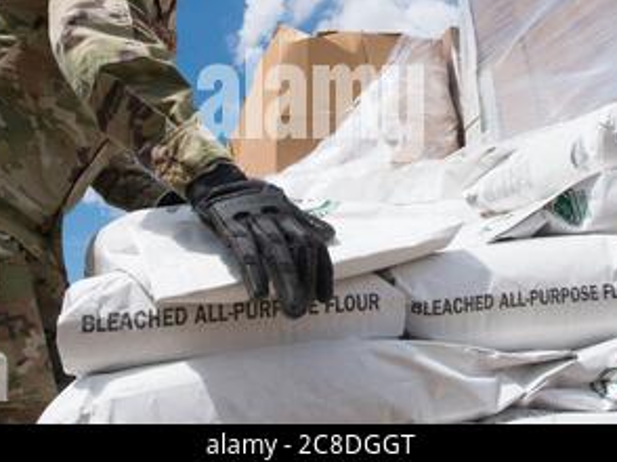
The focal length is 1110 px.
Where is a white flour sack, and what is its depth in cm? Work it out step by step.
Location: (313, 387)
Edges: (45, 412), (561, 362)
Apparent size = sqrt((561 - 45)^2 + (412 - 362)^2) = 518 px
True size ≈ 63.7 cm
Depth = focal length * true size / apparent size = 1110 * 63.7 / 518 = 136.5 cm
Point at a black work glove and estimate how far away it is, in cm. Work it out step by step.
Location: (267, 238)
Edges: (206, 175), (328, 299)
Apparent size = sqrt((328 - 206)^2 + (299 - 175)^2) = 174 px
True size ≈ 19.4 cm
Depth = focal length * true size / apparent size = 1110 * 19.4 / 174 = 123.8 cm
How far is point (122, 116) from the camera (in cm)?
135.5
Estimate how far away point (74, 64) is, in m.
1.367
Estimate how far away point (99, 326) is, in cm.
135.5
